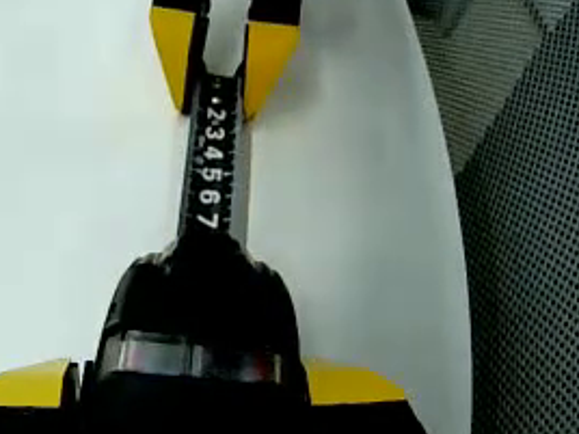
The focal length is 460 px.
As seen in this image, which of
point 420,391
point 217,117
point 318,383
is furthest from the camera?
point 217,117

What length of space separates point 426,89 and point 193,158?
0.137 meters

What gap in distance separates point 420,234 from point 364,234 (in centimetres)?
2.7

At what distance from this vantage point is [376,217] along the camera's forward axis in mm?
202

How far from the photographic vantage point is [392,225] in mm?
201

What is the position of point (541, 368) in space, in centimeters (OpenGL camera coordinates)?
(11.1, -6.9, -17.2)

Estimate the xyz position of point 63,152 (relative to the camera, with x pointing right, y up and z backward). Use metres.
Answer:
(-0.099, 0.027, -0.184)

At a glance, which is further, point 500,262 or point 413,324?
point 500,262

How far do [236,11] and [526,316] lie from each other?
0.719 feet

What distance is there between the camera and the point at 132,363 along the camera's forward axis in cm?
8.3

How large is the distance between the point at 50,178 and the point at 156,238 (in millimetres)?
55

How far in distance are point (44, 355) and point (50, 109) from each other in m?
0.115

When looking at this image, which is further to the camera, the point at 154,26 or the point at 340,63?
the point at 340,63

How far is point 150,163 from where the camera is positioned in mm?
191

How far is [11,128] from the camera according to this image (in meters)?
0.183

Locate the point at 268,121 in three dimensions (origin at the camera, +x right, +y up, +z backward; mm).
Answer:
(-9, 44, -212)

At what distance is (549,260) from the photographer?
0.186 metres

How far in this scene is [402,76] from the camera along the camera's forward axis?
242mm

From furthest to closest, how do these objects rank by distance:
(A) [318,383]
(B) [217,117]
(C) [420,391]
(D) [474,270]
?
(D) [474,270] → (B) [217,117] → (C) [420,391] → (A) [318,383]

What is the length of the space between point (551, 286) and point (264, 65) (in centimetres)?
16.1

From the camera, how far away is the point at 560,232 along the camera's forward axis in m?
0.184

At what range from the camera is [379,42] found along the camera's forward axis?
0.823 ft

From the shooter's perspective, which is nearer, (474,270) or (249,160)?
(249,160)
